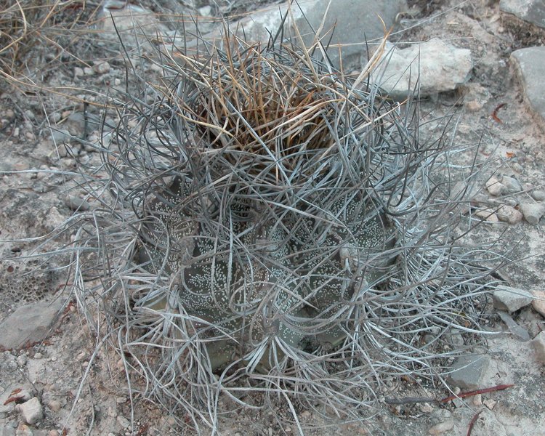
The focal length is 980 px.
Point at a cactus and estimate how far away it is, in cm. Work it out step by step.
Pixel: (276, 235)
Opposite edges: (105, 142), (471, 340)
Size in the image = √((471 - 105)² + (340 - 142)²) = 416 px
Actual size ≈ 25.2 cm
Depth = focal length × actual size / size in the image = 980 × 25.2 / 416 = 59.4 cm
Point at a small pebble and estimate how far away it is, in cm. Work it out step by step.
Pixel: (511, 299)
Opposite edges: (493, 298), (533, 299)
Size in the image = √((533 - 493)² + (299 - 298)²) = 40 px
Actual size ≈ 2.7 cm
Depth = focal length × actual size / size in the image = 980 × 2.7 / 40 = 66.2 cm
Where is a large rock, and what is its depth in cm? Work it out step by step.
Pixel: (423, 69)
Opposite edges: (371, 76), (472, 62)
Size in the image = √((472 - 371)² + (76 - 62)²) = 102 px
Actual size ≈ 9.0 cm
Depth = focal length × actual size / size in the image = 980 × 9.0 / 102 = 86.5 cm
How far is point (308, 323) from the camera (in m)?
0.591
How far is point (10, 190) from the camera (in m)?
0.744
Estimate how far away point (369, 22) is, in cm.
92.3
